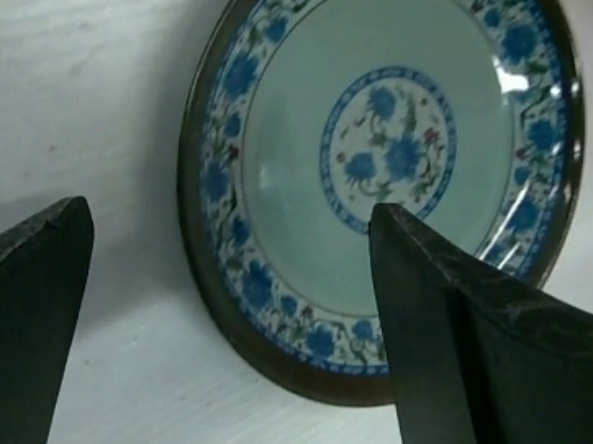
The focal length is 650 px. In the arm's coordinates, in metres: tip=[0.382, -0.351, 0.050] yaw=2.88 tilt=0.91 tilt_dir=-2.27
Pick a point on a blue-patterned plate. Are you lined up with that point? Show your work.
Blue-patterned plate: at (387, 63)
Where the gripper would land, going straight down: (194, 203)
Gap right in the picture ≈ 0.064 m
Gap up in the picture ≈ 0.037 m
Picture right, in the arm's axes = (cos(yaw), sin(yaw)) = (cos(2.88), sin(2.88)) = (-0.966, 0.259)
Picture up, in the arm's axes = (-sin(yaw), cos(yaw)) = (-0.259, -0.966)
Move = gap right * picture right + gap up * picture up = 0.064 * (-0.966, 0.259) + 0.037 * (-0.259, -0.966) = (-0.071, -0.019) m
New position = tip + move = (0.382, -0.351) + (-0.071, -0.019) = (0.311, -0.370) m
Length of the move = sqrt((-0.071)^2 + (-0.019)^2) = 0.073 m
Lined up (within 0.02 m)? 0.073 >= 0.02, so no
